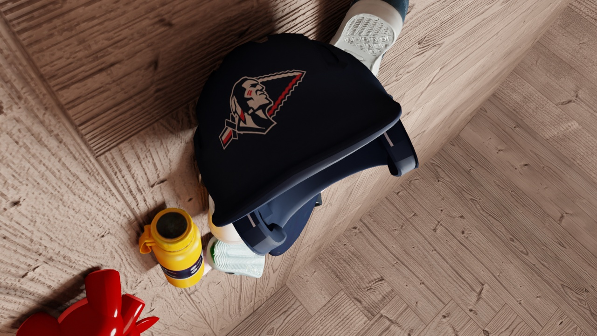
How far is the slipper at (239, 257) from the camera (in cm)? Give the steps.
Opposite edges: (206, 252), (264, 263)
Physical span parallel to the image plane ≈ 13.7 cm
Span in pixels = √((264 − 206)² + (263 − 252)²) = 59 px
Focal length ≈ 430 px
Distance = focal length × physical span / span in pixels = 430 × 13.7 / 59 = 99.8 cm
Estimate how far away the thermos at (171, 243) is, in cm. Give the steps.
Opposite edges: (145, 225), (198, 281)
Physical span parallel to the image plane ≈ 13.0 cm
Span in pixels = √((198 − 145)² + (281 − 225)²) = 77 px
Distance = focal length × physical span / span in pixels = 430 × 13.0 / 77 = 72.6 cm
